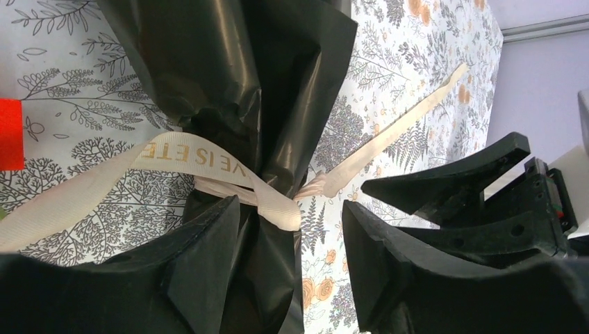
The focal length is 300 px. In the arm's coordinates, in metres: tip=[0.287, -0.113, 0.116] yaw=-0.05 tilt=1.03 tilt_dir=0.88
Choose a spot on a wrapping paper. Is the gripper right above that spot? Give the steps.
Wrapping paper: pixel (91, 114)
Going straight down, the gripper lands at: (274, 203)
Offset right in the picture ≈ -0.062 m
Offset up in the picture ≈ 0.048 m
Picture right, in the arm's axes = (cos(yaw), sin(yaw)) = (cos(-0.05), sin(-0.05)) = (0.999, -0.050)
Picture up, in the arm's axes = (-sin(yaw), cos(yaw)) = (0.050, 0.999)
Move = offset right · picture right + offset up · picture up = -0.062 · (0.999, -0.050) + 0.048 · (0.050, 0.999) = (-0.060, 0.051) m
Goal = tip + move = (0.287, -0.113) + (-0.060, 0.051) = (0.227, -0.062) m
Length of the move = √((-0.060)² + 0.051²) = 0.079 m
Lined up (within 0.02 m)? 0.079 ≥ 0.02, so no
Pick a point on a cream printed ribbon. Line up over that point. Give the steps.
Cream printed ribbon: pixel (178, 152)
Going straight down, the gripper lands at: (274, 203)
Offset right in the picture ≈ -0.033 m
Offset up in the picture ≈ 0.027 m
Picture right, in the arm's axes = (cos(yaw), sin(yaw)) = (cos(-0.05), sin(-0.05)) = (0.999, -0.050)
Picture up, in the arm's axes = (-sin(yaw), cos(yaw)) = (0.050, 0.999)
Move = offset right · picture right + offset up · picture up = -0.033 · (0.999, -0.050) + 0.027 · (0.050, 0.999) = (-0.032, 0.029) m
Goal = tip + move = (0.287, -0.113) + (-0.032, 0.029) = (0.255, -0.084) m
Length of the move = √((-0.032)² + 0.029²) = 0.043 m
Lined up already (within 0.02 m)? 0.043 ≥ 0.02, so no
